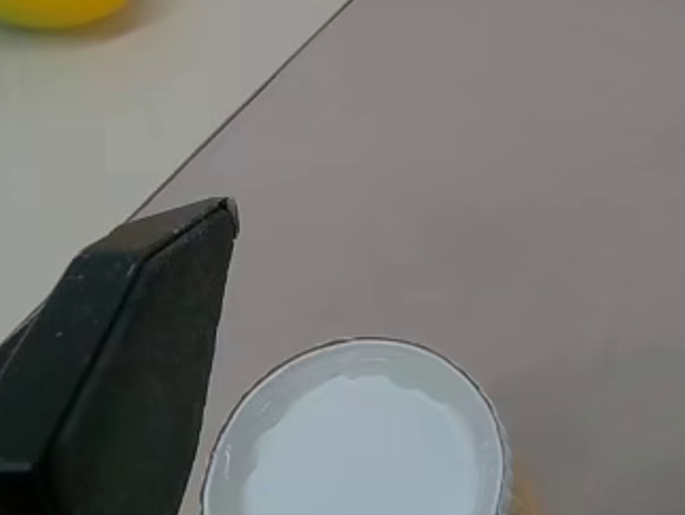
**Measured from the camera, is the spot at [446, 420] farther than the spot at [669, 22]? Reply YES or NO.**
NO

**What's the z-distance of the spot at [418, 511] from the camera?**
135 millimetres

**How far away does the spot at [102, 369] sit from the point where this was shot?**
69 millimetres

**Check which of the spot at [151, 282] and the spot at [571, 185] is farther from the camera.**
The spot at [571, 185]

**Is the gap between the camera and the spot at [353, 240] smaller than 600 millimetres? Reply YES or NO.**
YES

